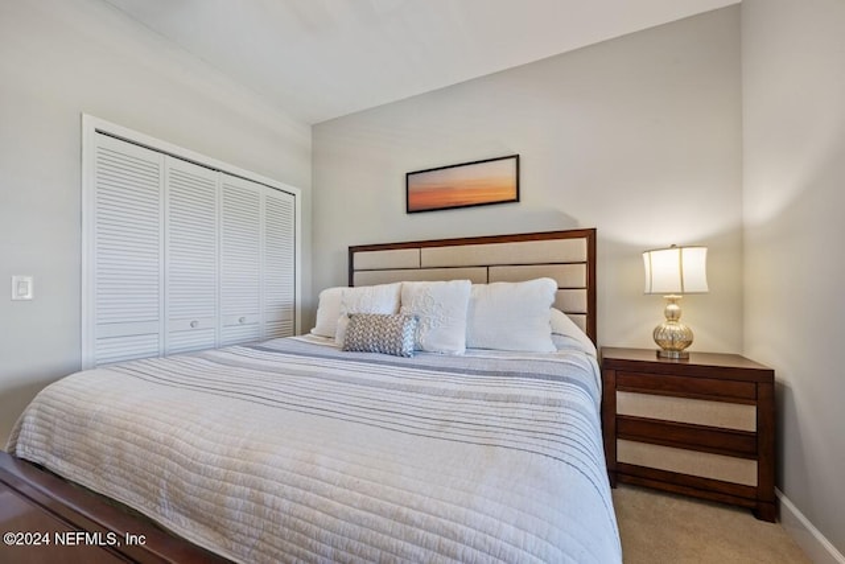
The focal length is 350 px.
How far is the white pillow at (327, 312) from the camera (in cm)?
253.3
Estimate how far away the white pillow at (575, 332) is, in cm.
217.4
